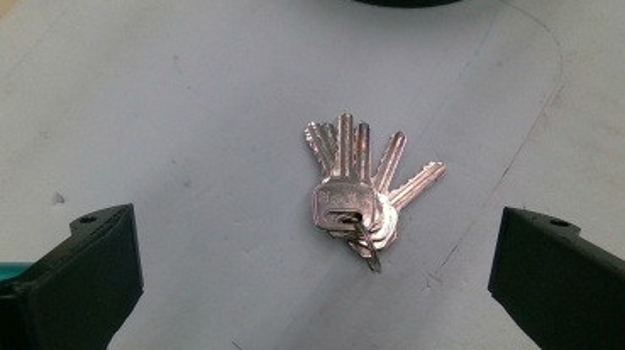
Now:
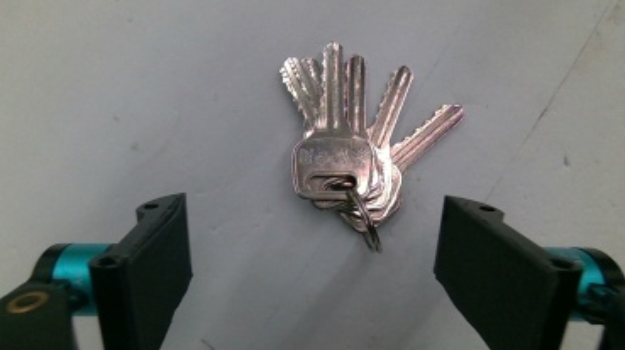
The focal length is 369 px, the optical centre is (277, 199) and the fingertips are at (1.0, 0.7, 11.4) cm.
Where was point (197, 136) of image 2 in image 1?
[237, 178]
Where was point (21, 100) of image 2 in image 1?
[98, 144]
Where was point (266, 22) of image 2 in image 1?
[295, 95]
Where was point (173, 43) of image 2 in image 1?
[222, 106]
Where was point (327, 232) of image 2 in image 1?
[338, 257]
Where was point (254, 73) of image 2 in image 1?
[284, 132]
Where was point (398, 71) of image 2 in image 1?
[395, 135]
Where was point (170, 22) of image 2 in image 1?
[220, 91]
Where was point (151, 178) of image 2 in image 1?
[198, 209]
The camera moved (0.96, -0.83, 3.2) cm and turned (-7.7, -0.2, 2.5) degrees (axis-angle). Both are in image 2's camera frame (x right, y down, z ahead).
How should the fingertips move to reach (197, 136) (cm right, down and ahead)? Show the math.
Same point in image 1: (237, 178)
Lens distortion: small
Corrected for the turn = (237, 178) rotated by (7.7, 0.2, -2.5) degrees = (236, 129)
Parallax in x = 236 − 197 = 39 px
Pixels from centre = 236 − 277 = -41 px
Depth = (focal length × move right − pixels from centre × move ahead) ÷ parallax = (369 × 0.96 − (-41) × 3.2) ÷ 39 = (354.24 − (-131.2)) ÷ 39 = 485.44 ÷ 39 = 12.4 cm
Right of the camera = (x − centre x) × depth ÷ focal length = (197 − 277) × 12.4 ÷ 369 = -2.7 cm
Down from the camera = (y − centre y) × depth ÷ focal length = (136 − 199) × 12.4 ÷ 369 = -2.1 cm
Offset = (right, down, depth) − fingertips = (-2.7, -2.1, 12.4) − (1.0, 0.7, 11.4) = (-3.7, -2.8, 1.0) cm
Is that point where the fingertips would close? no
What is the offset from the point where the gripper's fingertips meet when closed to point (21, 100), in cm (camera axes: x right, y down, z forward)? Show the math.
Same point in image 1: (98, 144)
Lens distortion: small
Corrected for the turn = (98, 144) rotated by (7.7, 0.2, -2.5) degrees = (91, 100)
Parallax in x = 91 − 21 = 70 px
Pixels from centre = 91 − 277 = -186 px
Depth = (focal length × move right − pixels from centre × move ahead) ÷ parallax = (369 × 0.96 − (-186) × 3.2) ÷ 70 = (354.24 − (-595.2)) ÷ 70 = 949.44 ÷ 70 = 13.6 cm
Right of the camera ≈ -9.6 cm
Down from the camera ≈ -3.7 cm
Offset = (right, down, depth) − fingertips = (-9.6, -3.7, 13.6) − (1.0, 0.7, 11.4) = (-10.6, -4.4, 2.2) cm
Is that point where the fingertips would close? no
